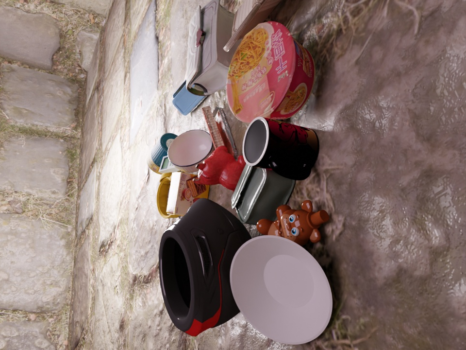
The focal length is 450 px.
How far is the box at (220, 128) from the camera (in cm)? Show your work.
Edge pixels: (217, 107), (234, 158)
Real size ≈ 12.5 cm
Size in pixels = √((234 − 217)² + (158 − 107)²) = 54 px
Depth = focal length × real size ÷ size in pixels = 450 × 12.5 ÷ 54 = 104.2 cm
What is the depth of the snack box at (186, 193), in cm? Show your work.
Edge pixels: (187, 173), (180, 216)
Real size ≈ 10.7 cm
Size in pixels = √((187 − 180)² + (216 − 173)²) = 44 px
Depth = focal length × real size ÷ size in pixels = 450 × 10.7 ÷ 44 = 109.4 cm
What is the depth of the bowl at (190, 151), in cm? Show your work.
Edge pixels: (205, 131), (177, 167)
Real size ≈ 11.3 cm
Size in pixels = √((205 − 177)² + (167 − 131)²) = 46 px
Depth = focal length × real size ÷ size in pixels = 450 × 11.3 ÷ 46 = 110.5 cm
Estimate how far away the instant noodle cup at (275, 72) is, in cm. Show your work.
Edge pixels: (273, 21), (273, 119)
Real size ≈ 17.6 cm
Size in pixels = 119 − 21 = 98 px
Depth = focal length × real size ÷ size in pixels = 450 × 17.6 ÷ 98 = 80.8 cm
